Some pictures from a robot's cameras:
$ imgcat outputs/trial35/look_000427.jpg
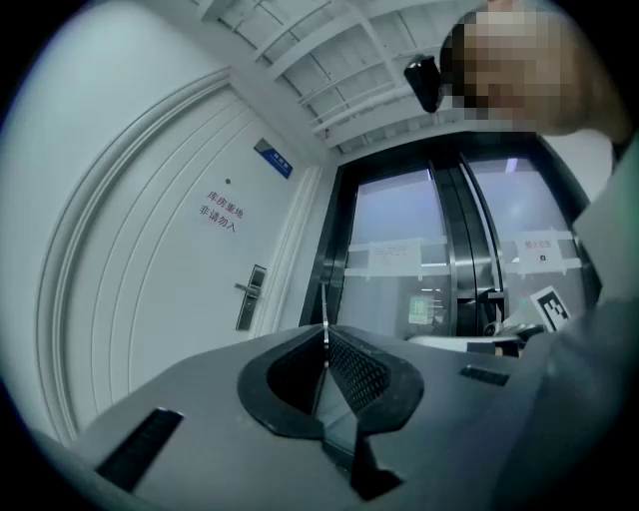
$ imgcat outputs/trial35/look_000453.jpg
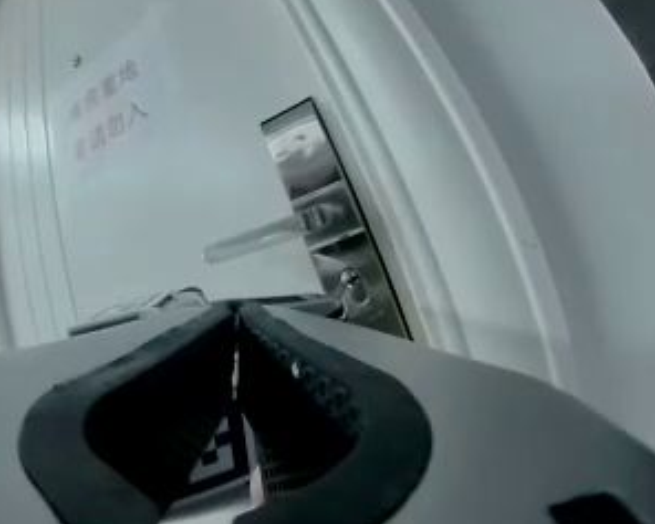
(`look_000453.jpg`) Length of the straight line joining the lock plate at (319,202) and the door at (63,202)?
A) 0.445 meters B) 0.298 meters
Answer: A)
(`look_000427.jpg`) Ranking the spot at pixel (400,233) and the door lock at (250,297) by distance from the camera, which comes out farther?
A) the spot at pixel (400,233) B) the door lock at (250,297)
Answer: A)
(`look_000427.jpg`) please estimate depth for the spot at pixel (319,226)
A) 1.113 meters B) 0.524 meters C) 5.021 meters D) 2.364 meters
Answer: A)
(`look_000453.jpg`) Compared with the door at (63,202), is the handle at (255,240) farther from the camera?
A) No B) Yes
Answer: A)
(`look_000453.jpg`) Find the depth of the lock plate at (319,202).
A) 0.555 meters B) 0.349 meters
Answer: B)
